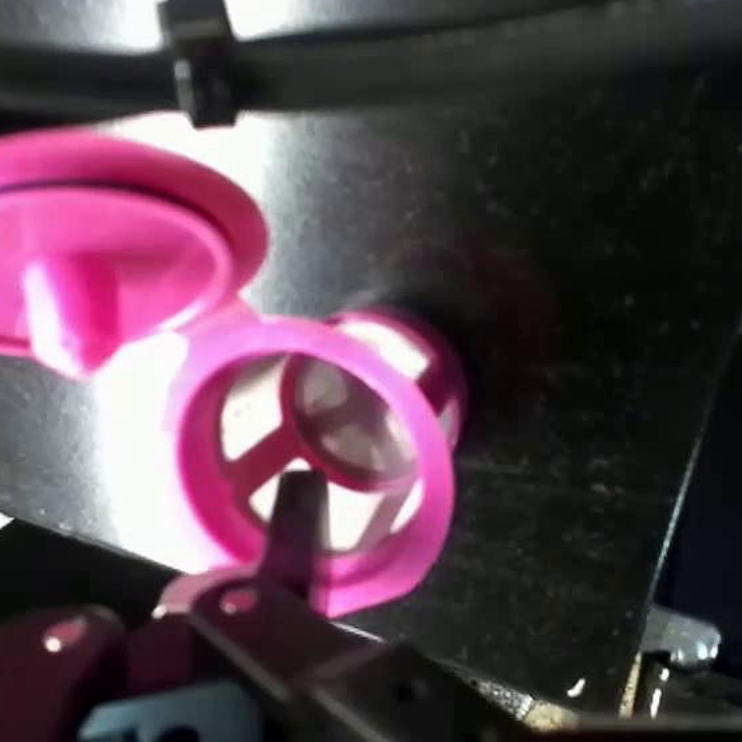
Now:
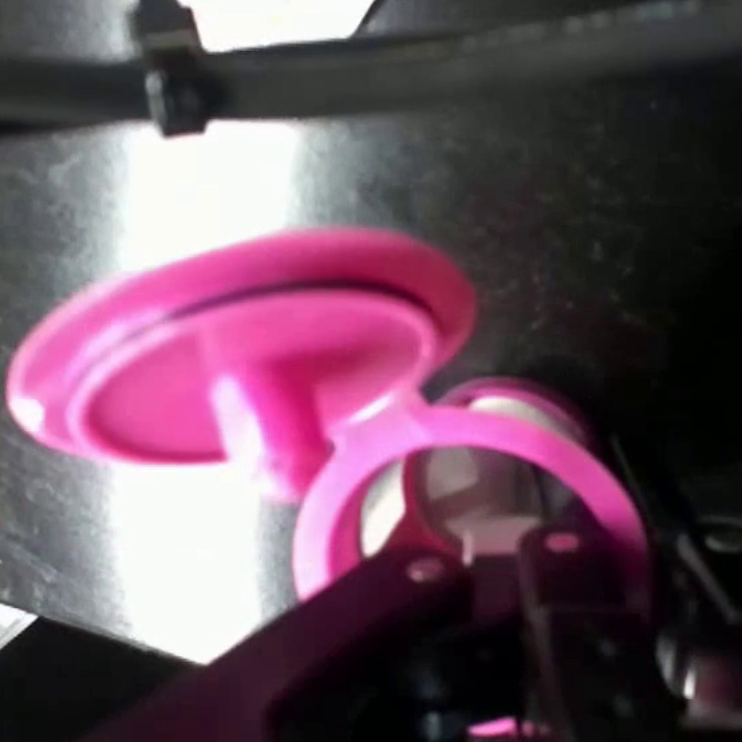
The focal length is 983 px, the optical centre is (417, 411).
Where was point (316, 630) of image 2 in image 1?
on the gripper
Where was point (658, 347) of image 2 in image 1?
[520, 236]
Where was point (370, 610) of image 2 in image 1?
on the gripper
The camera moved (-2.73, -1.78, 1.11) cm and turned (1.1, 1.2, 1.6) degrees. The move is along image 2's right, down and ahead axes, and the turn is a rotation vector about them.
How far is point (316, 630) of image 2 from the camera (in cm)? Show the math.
Match in image 1: it moves with the camera, so can't triangulate
Estimated depth ≈ 10.9 cm
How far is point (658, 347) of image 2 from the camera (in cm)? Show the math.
Match in image 1: (520, 236)
Lens distortion: small
Without the rotation = (520, 236) rotated by (-1.1, -1.2, -1.6) degrees = (494, 253)
Shift in x = 494 - 658 = -164 px
Pixels from centre = 494 - 417 = 77 px
Depth = (focal length × move right - pixels from centre × move ahead) / shift = (983 × (-2.73) - 77 × 1.11) / (-164) = (-2683.59 - 85.47) / (-164) = -2769.06 / (-164) = 16.9 cm
